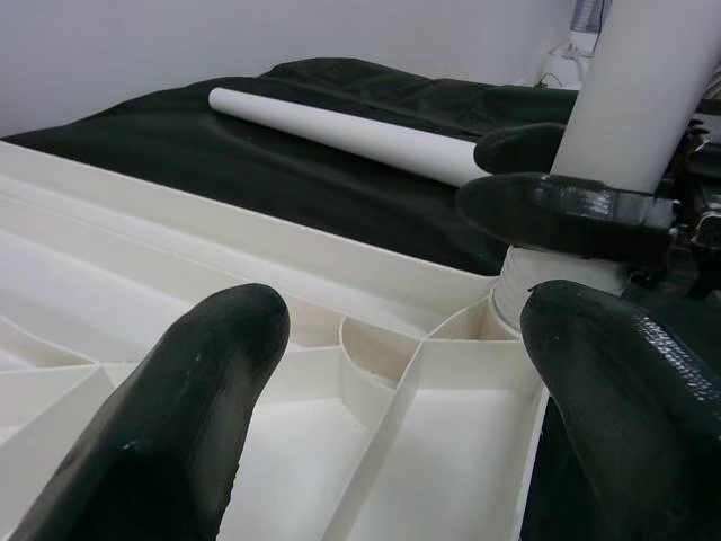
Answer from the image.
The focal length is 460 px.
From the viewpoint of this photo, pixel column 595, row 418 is 7 cm away.
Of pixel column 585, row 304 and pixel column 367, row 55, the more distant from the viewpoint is pixel column 367, row 55.
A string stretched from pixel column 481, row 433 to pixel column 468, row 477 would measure 2 cm.
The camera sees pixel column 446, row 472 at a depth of 17 cm.
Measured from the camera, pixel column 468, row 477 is 17 cm away.
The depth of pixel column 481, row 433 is 18 cm.
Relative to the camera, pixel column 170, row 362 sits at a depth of 7 cm.
